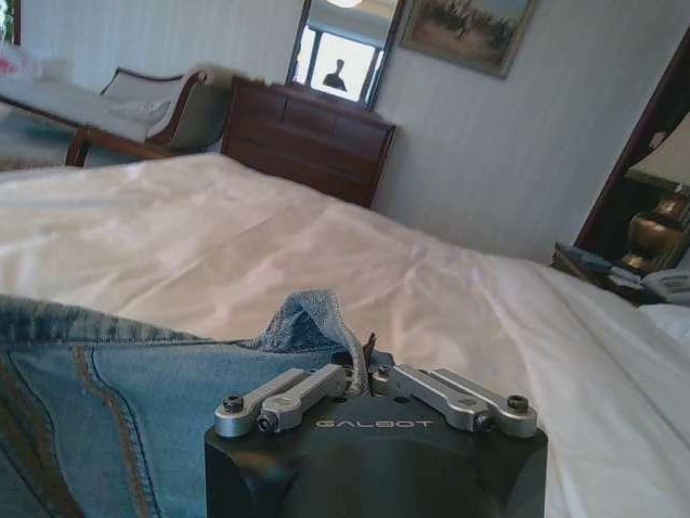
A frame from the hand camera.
1. Estimate the depth separation of the surface at 156,54 relative to the surface at 183,111.
A. 2 feet
B. 1 foot
A.
2. If I'm looking through this camera, how far away is the surface at 469,75?
A. 3 feet
B. 5 feet
C. 10 feet
C.
3. What is the depth value of the surface at 221,178?
A. 2 feet
B. 3 feet
C. 4 feet
D. 7 feet
C.
